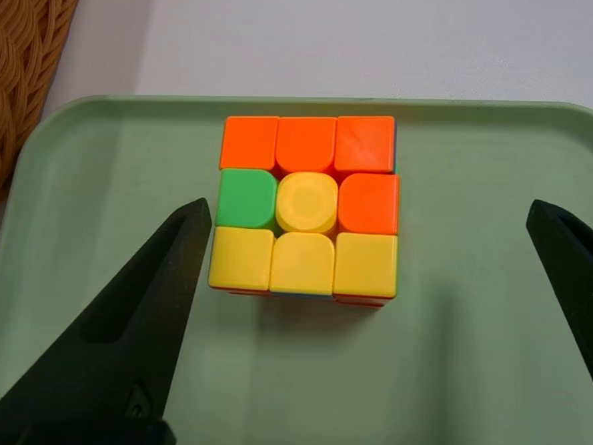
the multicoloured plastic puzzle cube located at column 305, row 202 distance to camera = 129 mm
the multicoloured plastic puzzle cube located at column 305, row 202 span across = 54 mm
